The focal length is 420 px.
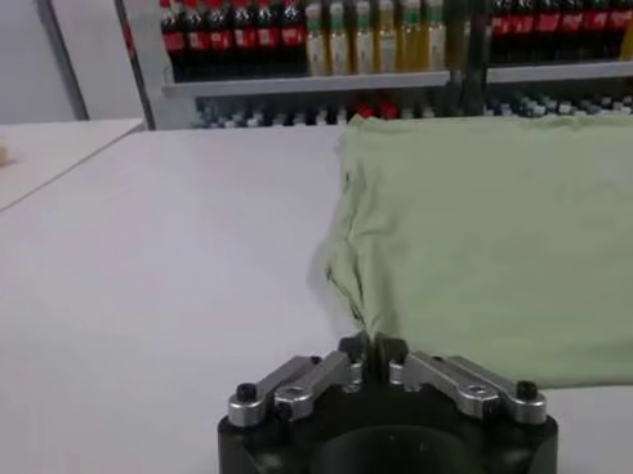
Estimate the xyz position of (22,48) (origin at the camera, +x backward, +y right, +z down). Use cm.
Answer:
(-197.4, -129.3, -83.3)

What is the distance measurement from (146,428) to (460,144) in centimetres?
44.1

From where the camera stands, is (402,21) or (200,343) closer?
(200,343)

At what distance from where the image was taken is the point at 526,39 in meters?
1.245

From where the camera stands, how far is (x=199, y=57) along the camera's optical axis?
1.354m

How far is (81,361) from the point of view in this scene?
23.8 centimetres

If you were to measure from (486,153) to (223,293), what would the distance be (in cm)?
34.7

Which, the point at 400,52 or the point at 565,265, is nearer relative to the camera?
the point at 565,265

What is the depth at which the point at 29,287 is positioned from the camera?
0.995 feet

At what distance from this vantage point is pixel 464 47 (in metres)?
1.171

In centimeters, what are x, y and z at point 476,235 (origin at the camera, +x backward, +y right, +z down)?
(-32.1, 12.5, -0.2)

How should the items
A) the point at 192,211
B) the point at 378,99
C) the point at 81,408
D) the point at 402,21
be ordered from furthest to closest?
the point at 378,99 > the point at 402,21 > the point at 192,211 > the point at 81,408

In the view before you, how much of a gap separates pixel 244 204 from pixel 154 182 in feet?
0.408

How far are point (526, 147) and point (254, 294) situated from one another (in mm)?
385

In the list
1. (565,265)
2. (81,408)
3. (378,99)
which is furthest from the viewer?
(378,99)

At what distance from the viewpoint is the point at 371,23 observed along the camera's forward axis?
1285mm

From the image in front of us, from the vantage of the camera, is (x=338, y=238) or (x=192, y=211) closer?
(x=338, y=238)

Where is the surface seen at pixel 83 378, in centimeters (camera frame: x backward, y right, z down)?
(-22.7, -12.0, 7.3)

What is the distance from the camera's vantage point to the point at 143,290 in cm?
29.0

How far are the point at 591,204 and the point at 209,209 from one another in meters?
0.341

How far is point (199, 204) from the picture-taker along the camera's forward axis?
1.323 ft

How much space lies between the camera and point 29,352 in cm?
24.7

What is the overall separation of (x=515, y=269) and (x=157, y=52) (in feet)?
4.537
